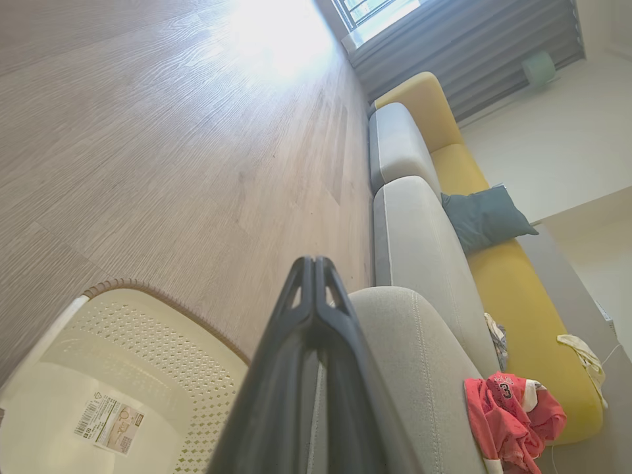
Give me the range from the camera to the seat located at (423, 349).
0.614 m

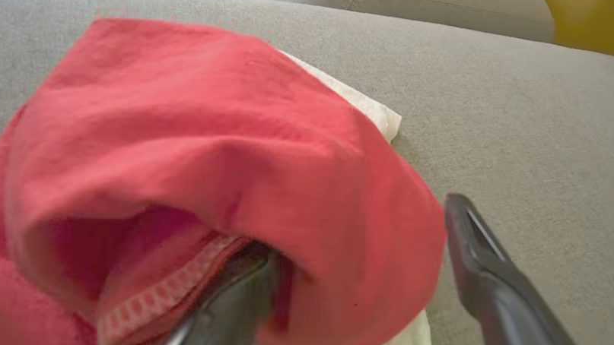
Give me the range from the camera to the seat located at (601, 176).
0.322 m

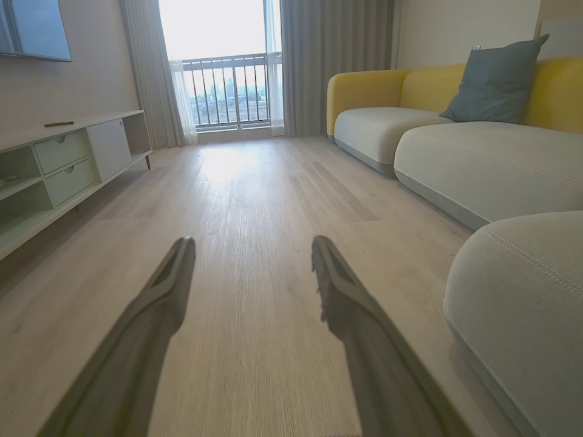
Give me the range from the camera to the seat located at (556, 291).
0.449 m

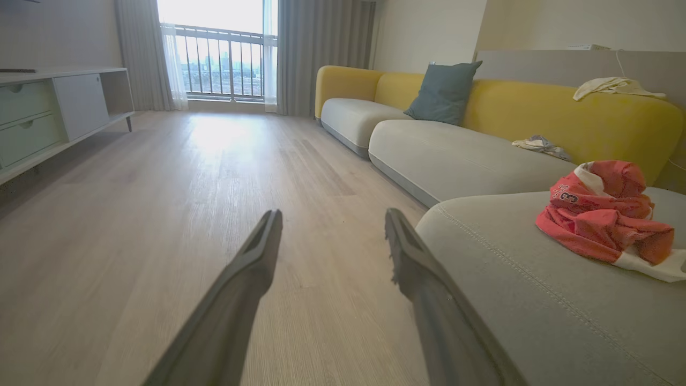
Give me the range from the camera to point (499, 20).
2.039 m

